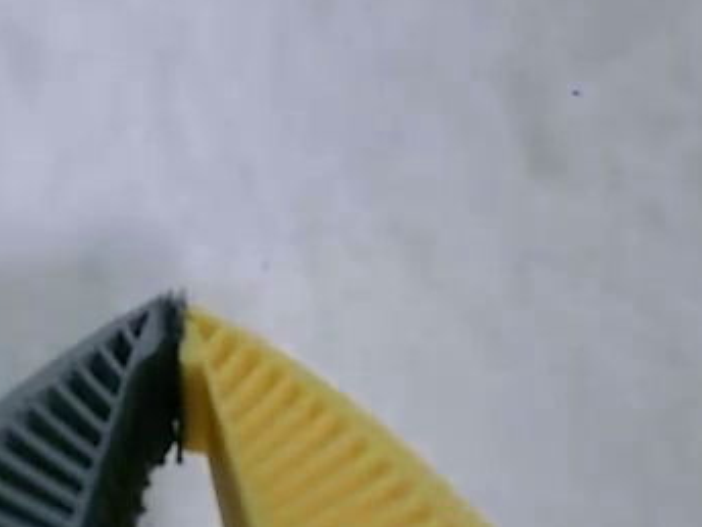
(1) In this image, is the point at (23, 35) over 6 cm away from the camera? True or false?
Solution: true
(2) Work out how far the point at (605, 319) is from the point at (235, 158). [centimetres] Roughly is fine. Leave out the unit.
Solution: 6
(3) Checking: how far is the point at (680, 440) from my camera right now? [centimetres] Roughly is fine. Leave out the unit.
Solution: 14
